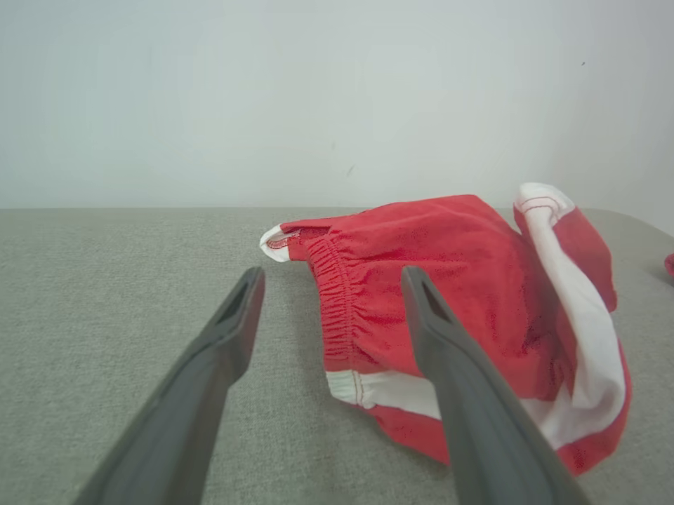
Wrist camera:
How far from the camera would you say the point at (34,343) is? Answer in a sentence. I'd estimate 0.177 m.
How distant is the point at (173,323) from the point at (488,113)? Tell me briefly. Approximately 0.566 m.
I want to know how far the point at (388,261) is from the camera. Answer in a sentence. It's 0.178 m away.
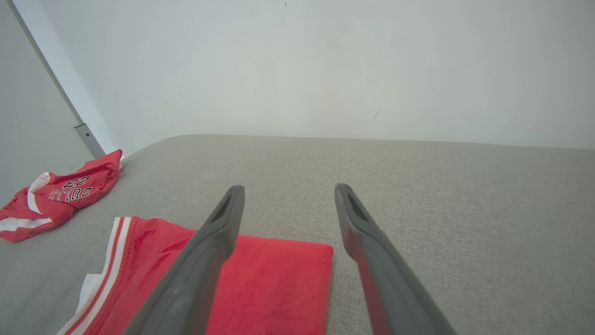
How far from the camera would you say the point at (462,196) is? Answer in a sentence. I'd estimate 0.234 m.
How distant is the point at (506,187) from the point at (338,179)? Tell me briefly. Approximately 0.181 m.
I want to know how far the point at (270,314) is from the camera. Answer in a sentence. It's 0.156 m away.
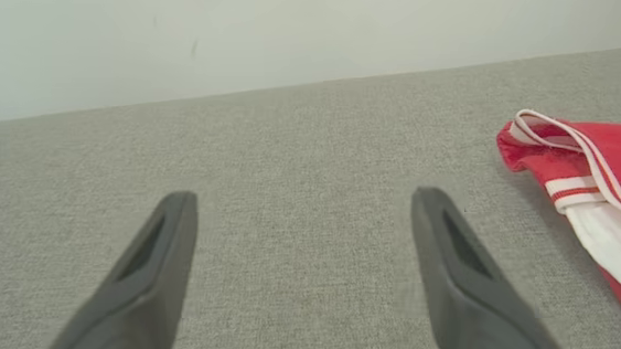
How far from the camera would you say the point at (221,179) is? Answer in a sentence. I'd estimate 0.315 m.
How distant is the point at (309,78) from the point at (368,66)? Tell me briefly. Approximately 0.067 m.
I want to know how far the point at (309,78) is from the camera. Answer in a sentence. It's 0.603 m away.
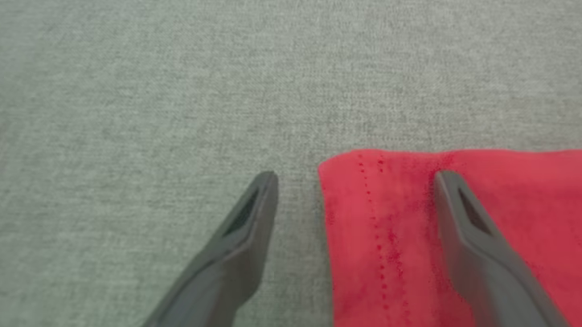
How far from the camera would you say the point at (528,33) is? Answer in a sentence. I'd estimate 0.148 m.
How distant is the point at (134,15) from the point at (528,33)? Tell me briefly. Approximately 0.161 m.
I want to know how far the point at (430,192) is from the camera. Answer in a sentence. It's 0.109 m away.
